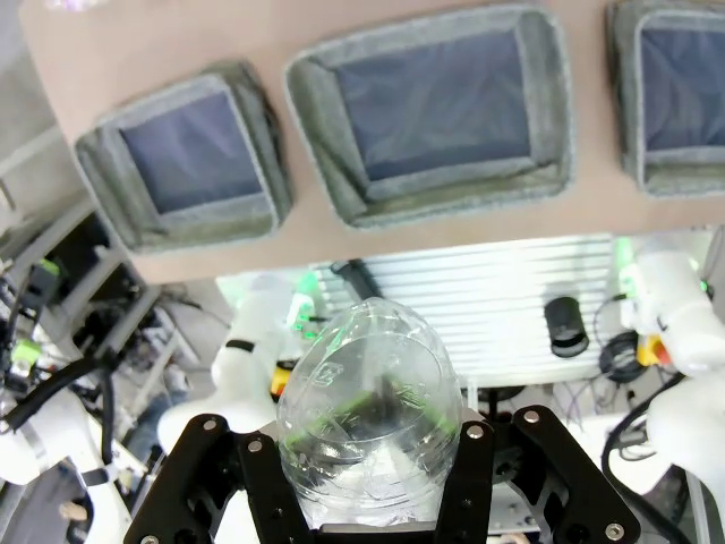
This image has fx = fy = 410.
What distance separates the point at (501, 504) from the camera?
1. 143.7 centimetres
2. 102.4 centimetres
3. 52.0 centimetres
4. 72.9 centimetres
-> 2
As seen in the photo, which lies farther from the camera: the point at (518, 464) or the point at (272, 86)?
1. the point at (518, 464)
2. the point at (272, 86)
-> 2
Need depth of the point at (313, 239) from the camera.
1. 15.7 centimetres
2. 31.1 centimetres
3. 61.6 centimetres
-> 3
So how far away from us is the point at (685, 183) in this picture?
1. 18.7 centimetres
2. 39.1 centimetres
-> 2
